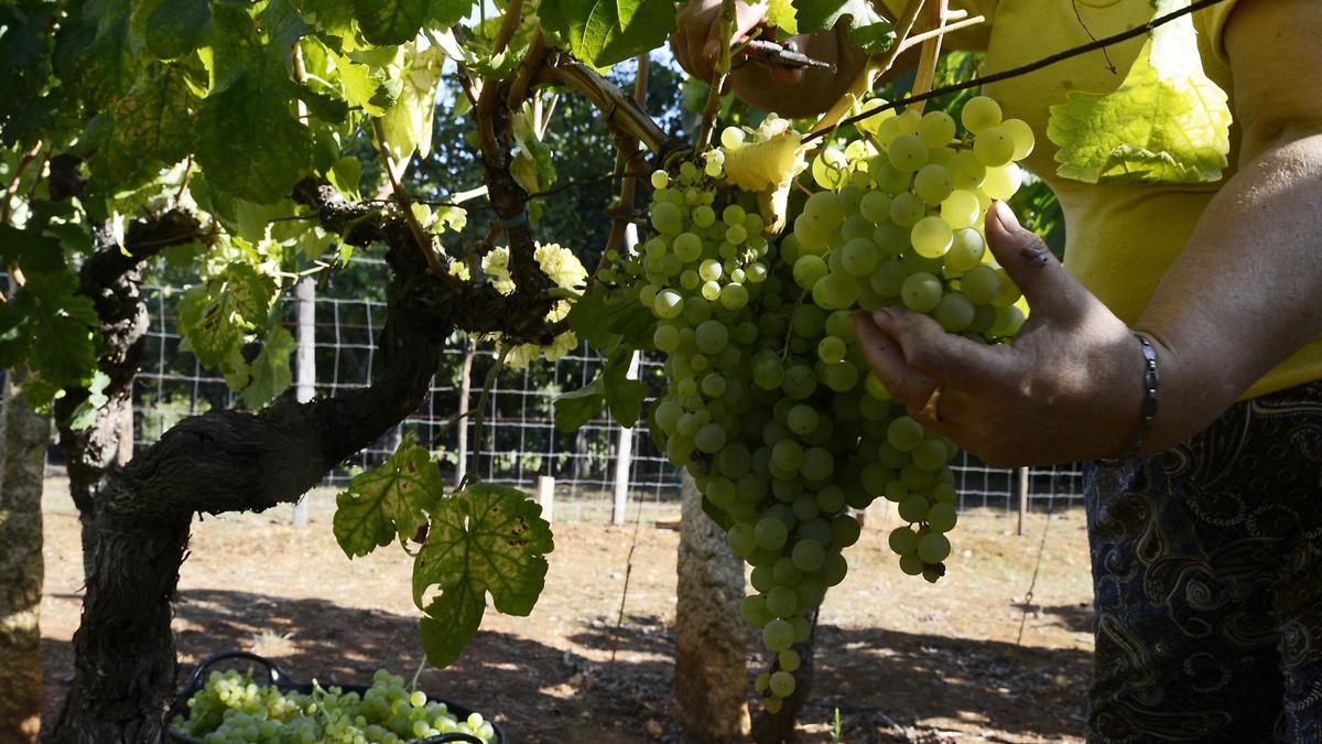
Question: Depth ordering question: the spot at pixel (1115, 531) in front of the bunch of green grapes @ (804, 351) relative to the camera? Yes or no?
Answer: No

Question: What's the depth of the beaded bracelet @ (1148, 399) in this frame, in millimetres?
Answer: 964 mm

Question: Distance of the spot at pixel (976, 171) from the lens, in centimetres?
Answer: 99 cm

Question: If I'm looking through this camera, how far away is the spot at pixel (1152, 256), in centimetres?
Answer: 115 cm

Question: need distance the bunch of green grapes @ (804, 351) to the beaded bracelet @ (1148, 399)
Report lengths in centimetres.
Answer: 19 cm

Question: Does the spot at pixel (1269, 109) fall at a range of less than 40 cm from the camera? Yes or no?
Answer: No

